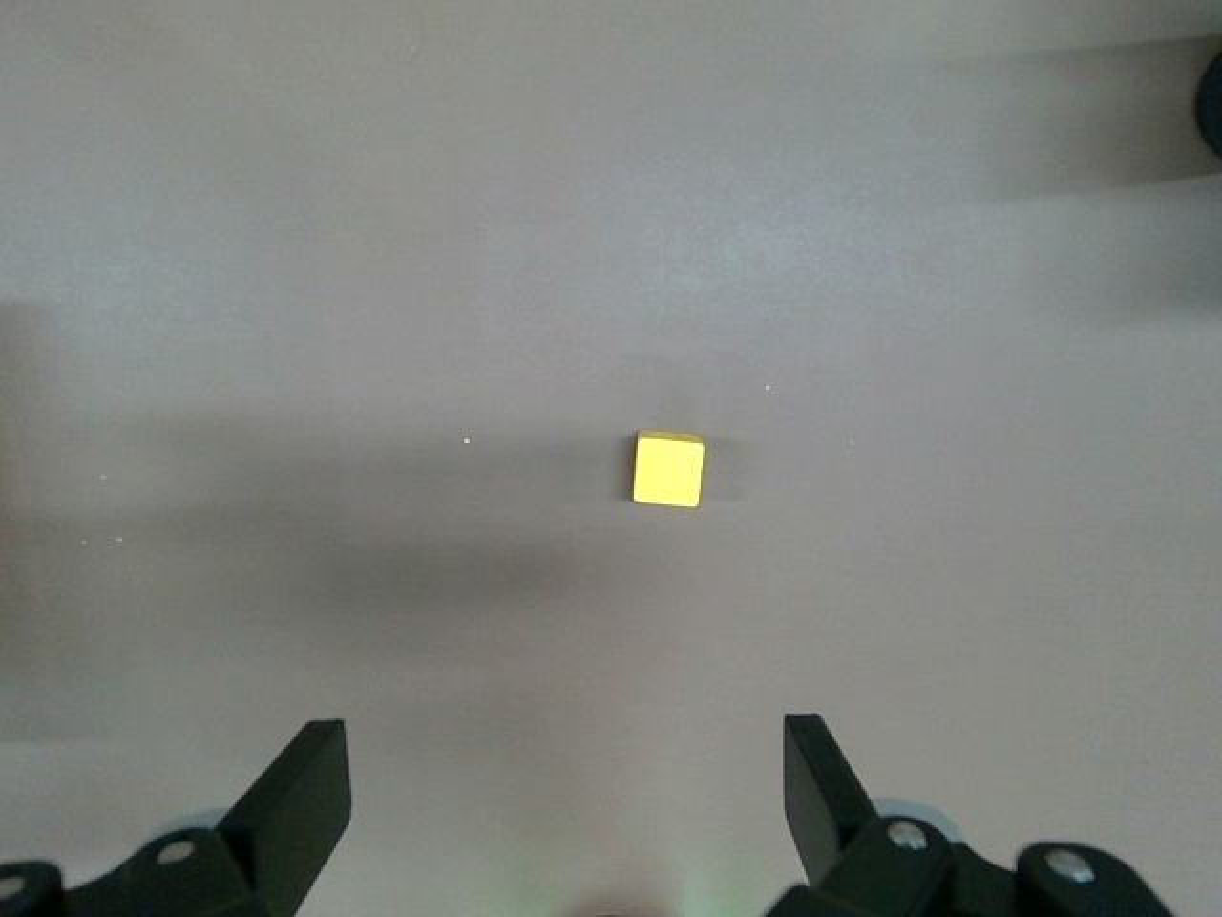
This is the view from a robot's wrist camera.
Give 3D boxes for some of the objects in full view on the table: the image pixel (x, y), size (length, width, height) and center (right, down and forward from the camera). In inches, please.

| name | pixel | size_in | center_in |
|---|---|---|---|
| yellow cube | [669, 465] | [2.1, 2.0, 1.7] | [1.8, 0.2, 22.9] |

